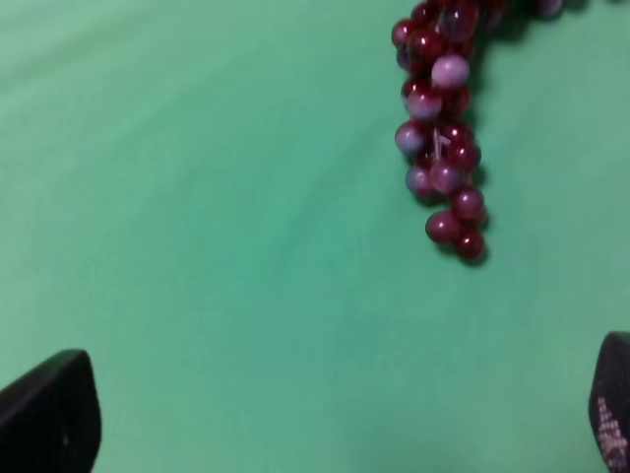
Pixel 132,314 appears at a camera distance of 0.352 m.
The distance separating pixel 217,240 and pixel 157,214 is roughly 0.039 m.
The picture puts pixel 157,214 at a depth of 0.359 m.
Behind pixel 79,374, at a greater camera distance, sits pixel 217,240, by 0.252 m.
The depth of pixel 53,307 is 0.355 m.
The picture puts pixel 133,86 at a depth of 0.371 m.
